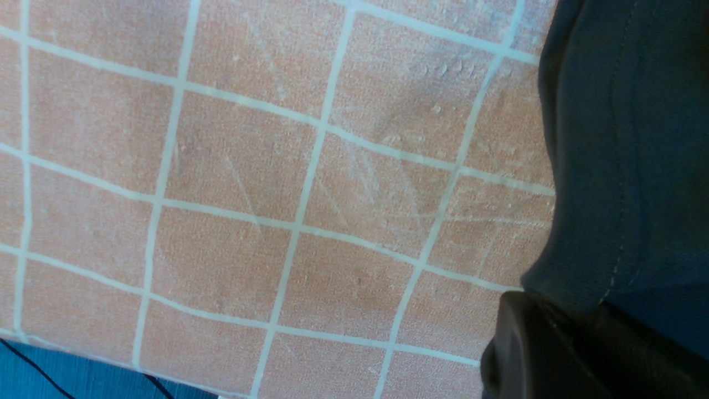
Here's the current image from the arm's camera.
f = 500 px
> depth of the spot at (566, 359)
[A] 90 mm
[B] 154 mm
[A]
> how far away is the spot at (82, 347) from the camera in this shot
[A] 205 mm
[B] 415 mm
[A]
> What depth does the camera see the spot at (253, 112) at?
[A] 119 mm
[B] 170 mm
[B]
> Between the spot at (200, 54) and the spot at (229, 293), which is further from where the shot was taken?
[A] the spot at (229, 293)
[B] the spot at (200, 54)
[A]
